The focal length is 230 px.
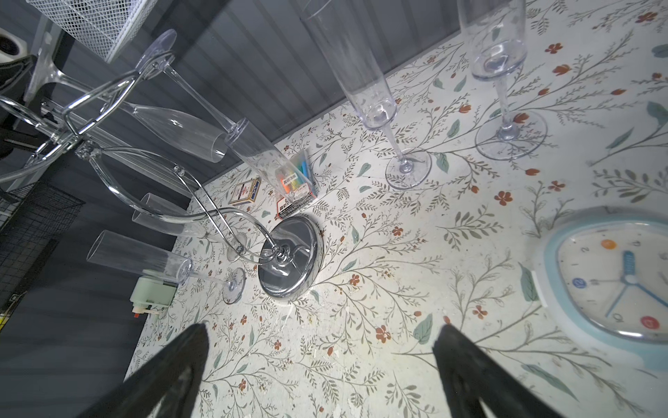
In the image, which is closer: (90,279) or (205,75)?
(205,75)

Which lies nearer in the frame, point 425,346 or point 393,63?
point 425,346

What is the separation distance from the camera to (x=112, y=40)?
38.3 cm

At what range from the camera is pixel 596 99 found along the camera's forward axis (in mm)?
259

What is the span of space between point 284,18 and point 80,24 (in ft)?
1.078

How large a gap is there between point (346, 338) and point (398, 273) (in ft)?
0.354

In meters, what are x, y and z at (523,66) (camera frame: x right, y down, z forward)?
(0.282, -0.180, 0.326)

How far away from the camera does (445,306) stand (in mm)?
262

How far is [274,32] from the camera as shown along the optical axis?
1.578ft

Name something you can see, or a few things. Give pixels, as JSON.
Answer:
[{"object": "clock", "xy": [611, 275]}]

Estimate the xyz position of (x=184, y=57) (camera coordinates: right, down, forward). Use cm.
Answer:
(-31.2, -31.2, 53.2)

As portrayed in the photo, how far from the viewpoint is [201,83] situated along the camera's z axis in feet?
1.909

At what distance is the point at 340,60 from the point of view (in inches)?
8.94

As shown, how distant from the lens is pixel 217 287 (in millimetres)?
545

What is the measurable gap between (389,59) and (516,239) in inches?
16.81

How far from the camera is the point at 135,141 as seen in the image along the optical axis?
77.2 cm

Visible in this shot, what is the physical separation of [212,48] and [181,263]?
1.406 ft

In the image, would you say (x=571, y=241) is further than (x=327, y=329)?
No
